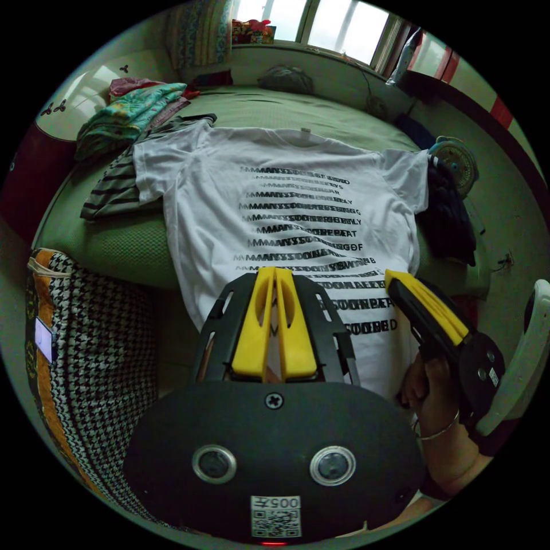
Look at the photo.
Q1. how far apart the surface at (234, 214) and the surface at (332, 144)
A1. Approximately 40.0 centimeters.

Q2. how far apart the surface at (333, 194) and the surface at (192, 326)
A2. Approximately 70.3 centimeters.

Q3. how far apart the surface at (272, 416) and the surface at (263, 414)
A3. Approximately 0.3 centimeters.

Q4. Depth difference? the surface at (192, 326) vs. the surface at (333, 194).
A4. The gap is 29.3 centimeters.

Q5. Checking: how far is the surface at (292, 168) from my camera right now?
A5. That's 34.3 centimeters.

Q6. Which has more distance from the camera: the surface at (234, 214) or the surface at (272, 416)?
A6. Farther: the surface at (234, 214)

